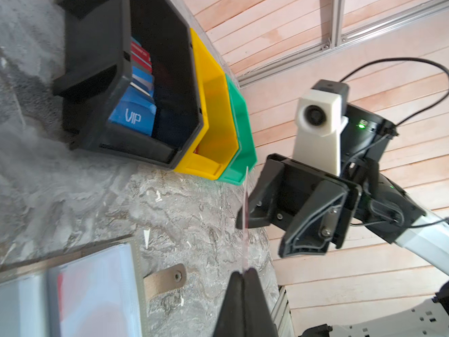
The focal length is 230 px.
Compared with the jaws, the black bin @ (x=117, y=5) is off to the left.
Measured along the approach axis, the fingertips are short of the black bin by 156 millimetres.
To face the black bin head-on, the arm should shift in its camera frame up.
